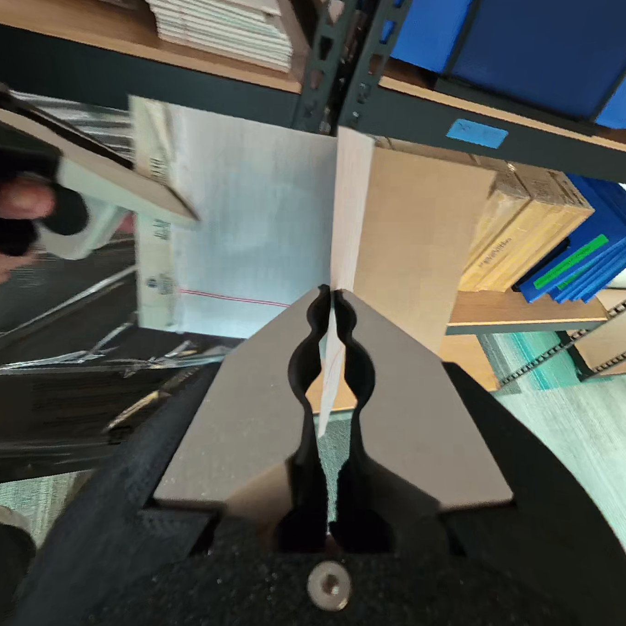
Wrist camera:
point column 466, row 324 observed depth: 100.1 cm
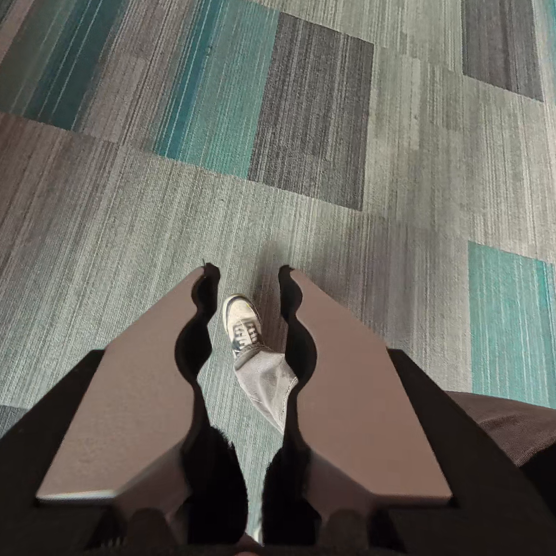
point column 173, row 226 observed depth: 129.8 cm
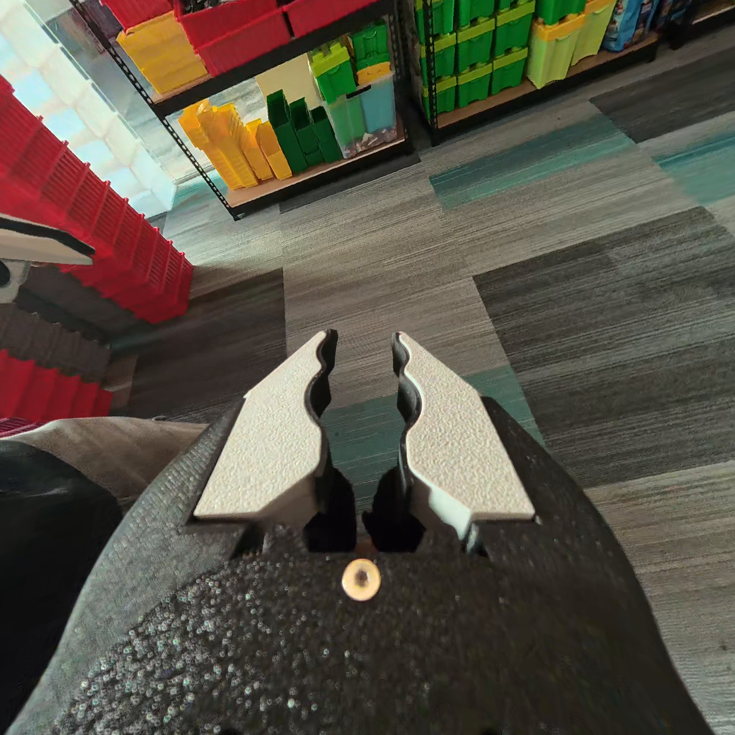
point column 466, row 413 observed depth: 8.8 cm
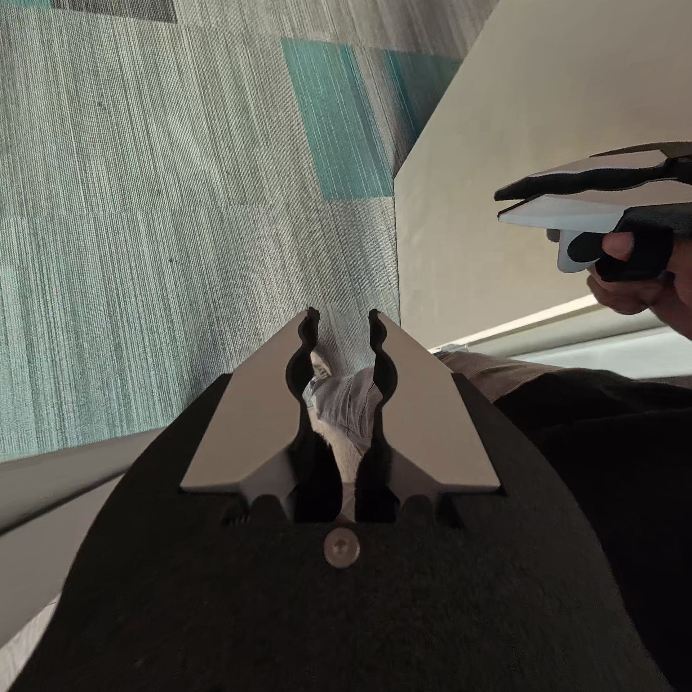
point column 338, row 490 observed depth: 30.7 cm
